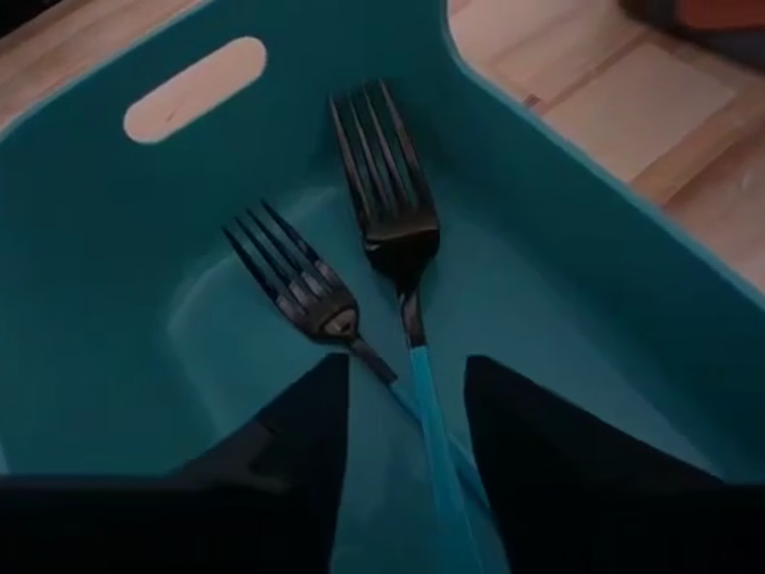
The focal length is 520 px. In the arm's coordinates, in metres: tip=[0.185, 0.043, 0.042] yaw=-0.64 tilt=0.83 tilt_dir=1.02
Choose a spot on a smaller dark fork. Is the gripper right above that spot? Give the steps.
Smaller dark fork: pixel (300, 287)
Spot straight below the gripper: (416, 410)
Offset right in the image ≈ -0.037 m
Offset up in the image ≈ 0.048 m
Image right, in the arm's axes = (cos(yaw), sin(yaw)) = (cos(-0.64), sin(-0.64)) = (0.802, -0.597)
Image up, in the arm's axes = (-sin(yaw), cos(yaw)) = (0.597, 0.802)
Move = offset right * image right + offset up * image up = -0.037 * (0.802, -0.597) + 0.048 * (0.597, 0.802) = (-0.001, 0.061) m
Target = tip + move = (0.185, 0.043) + (-0.001, 0.061) = (0.184, 0.104) m
Distance to move = sqrt((-0.001)^2 + 0.061^2) = 0.061 m
Lined up (within 0.02 m)? 0.061 >= 0.02, so no
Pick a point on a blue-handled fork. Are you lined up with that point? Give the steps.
Blue-handled fork: pixel (396, 239)
Spot straight below the gripper: (416, 410)
Offset right in the image ≈ -0.004 m
Offset up in the image ≈ 0.053 m
Image right, in the arm's axes = (cos(yaw), sin(yaw)) = (cos(-0.64), sin(-0.64)) = (0.802, -0.597)
Image up, in the arm's axes = (-sin(yaw), cos(yaw)) = (0.597, 0.802)
Move = offset right * image right + offset up * image up = -0.004 * (0.802, -0.597) + 0.053 * (0.597, 0.802) = (0.028, 0.045) m
Target = tip + move = (0.185, 0.043) + (0.028, 0.045) = (0.213, 0.088) m
Distance to move = sqrt(0.028^2 + 0.045^2) = 0.053 m
Lined up (within 0.02 m)? 0.053 >= 0.02, so no
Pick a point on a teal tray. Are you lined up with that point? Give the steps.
Teal tray: pixel (93, 303)
Spot straight below the gripper: (416, 410)
Offset right in the image ≈ -0.094 m
Offset up in the image ≈ 0.035 m
Image right, in the arm's axes = (cos(yaw), sin(yaw)) = (cos(-0.64), sin(-0.64)) = (0.802, -0.597)
Image up, in the arm's axes = (-sin(yaw), cos(yaw)) = (0.597, 0.802)
Move = offset right * image right + offset up * image up = -0.094 * (0.802, -0.597) + 0.035 * (0.597, 0.802) = (-0.054, 0.084) m
Target = tip + move = (0.185, 0.043) + (-0.054, 0.084) = (0.131, 0.127) m
Distance to move = sqrt((-0.054)^2 + 0.084^2) = 0.100 m
Lined up (within 0.02 m)? 0.100 >= 0.02, so no
